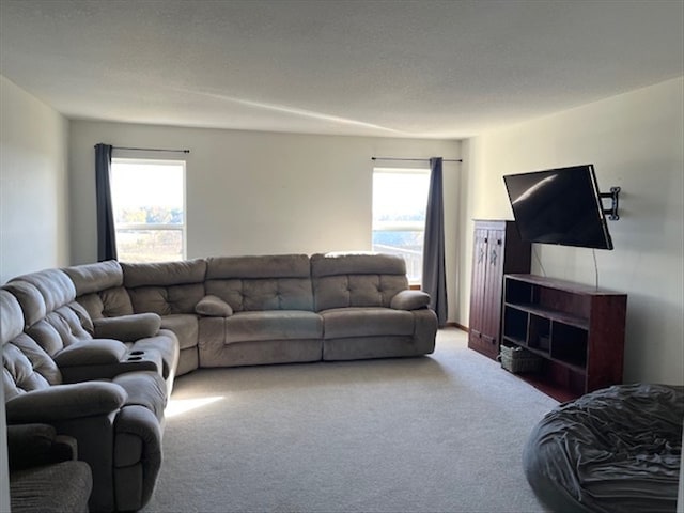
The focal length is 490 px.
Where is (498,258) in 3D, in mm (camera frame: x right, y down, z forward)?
(1538, 16, 4852)

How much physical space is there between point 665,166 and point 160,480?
3772mm

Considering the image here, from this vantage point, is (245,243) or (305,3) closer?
(305,3)

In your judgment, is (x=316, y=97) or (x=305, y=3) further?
(x=316, y=97)

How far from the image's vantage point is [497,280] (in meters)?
4.84

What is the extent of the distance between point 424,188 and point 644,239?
309 cm

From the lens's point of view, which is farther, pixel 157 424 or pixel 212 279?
pixel 212 279

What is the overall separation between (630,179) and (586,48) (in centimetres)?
140

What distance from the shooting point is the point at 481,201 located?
5828 mm

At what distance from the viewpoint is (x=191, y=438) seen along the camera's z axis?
312 cm

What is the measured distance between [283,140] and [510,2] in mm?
3957

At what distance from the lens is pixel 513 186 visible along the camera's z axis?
4.32 meters

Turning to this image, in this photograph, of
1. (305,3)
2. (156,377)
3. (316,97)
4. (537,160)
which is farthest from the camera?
(537,160)

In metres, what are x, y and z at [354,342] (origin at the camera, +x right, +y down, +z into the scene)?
(0.12, 0.83, 4.75)

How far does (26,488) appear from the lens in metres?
1.73

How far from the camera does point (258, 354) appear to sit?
4578mm

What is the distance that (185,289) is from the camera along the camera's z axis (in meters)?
4.88

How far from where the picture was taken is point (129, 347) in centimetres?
350

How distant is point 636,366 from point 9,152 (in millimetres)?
4914

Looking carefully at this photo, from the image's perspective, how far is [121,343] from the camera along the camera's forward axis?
3355 mm

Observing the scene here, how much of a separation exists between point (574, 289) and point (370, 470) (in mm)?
2215

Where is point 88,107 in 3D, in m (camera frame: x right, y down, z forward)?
(-2.33, -1.37, 4.54)

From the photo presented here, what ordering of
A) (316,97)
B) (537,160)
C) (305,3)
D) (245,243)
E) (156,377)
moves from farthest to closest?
(245,243) → (537,160) → (316,97) → (156,377) → (305,3)
